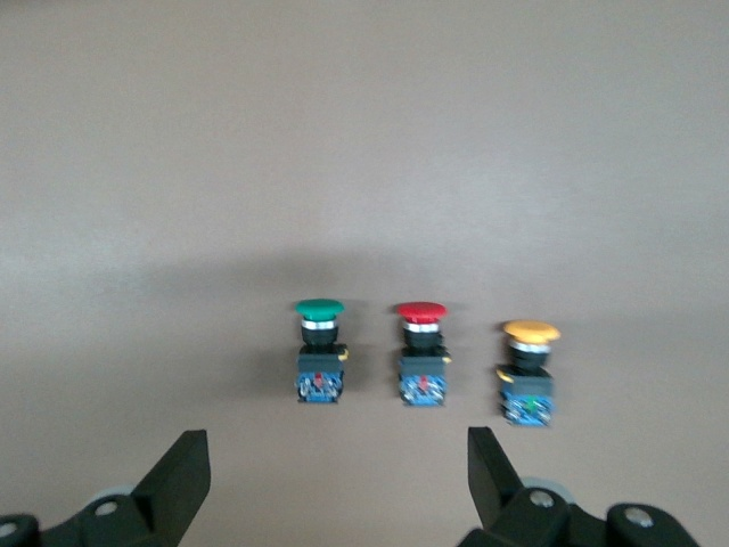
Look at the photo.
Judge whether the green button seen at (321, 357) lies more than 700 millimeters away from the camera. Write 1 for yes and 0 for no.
0
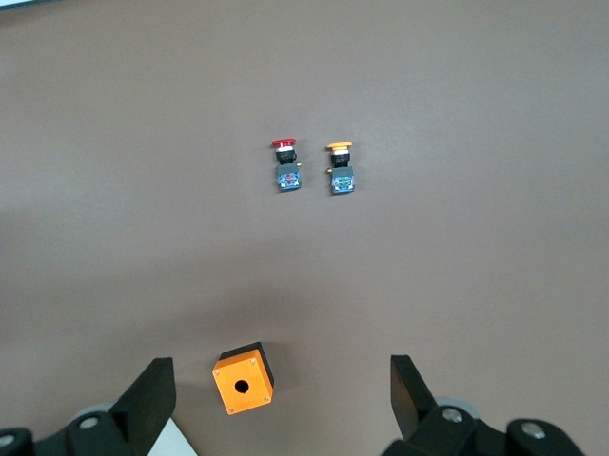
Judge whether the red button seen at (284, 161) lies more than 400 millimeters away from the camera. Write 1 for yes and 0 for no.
1
